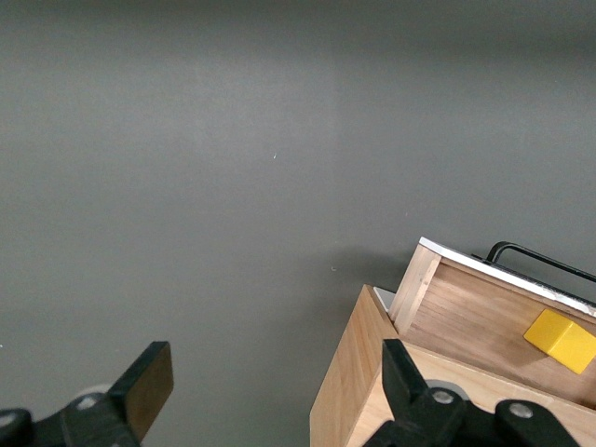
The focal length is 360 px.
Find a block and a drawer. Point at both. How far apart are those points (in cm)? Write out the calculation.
Block: pixel (558, 339), depth ≈ 43.0 cm
Drawer: pixel (483, 312), depth ≈ 46.8 cm
Gap across the image ≈ 7.5 cm
Depth gap = 46.8 − 43.0 = 3.8 cm
Distance = √(gap across the image² + depth gap²) = √(7.5² + 3.8²) = 8.4 cm
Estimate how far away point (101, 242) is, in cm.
59.2
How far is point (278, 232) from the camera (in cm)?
58.4
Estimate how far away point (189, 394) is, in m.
0.633
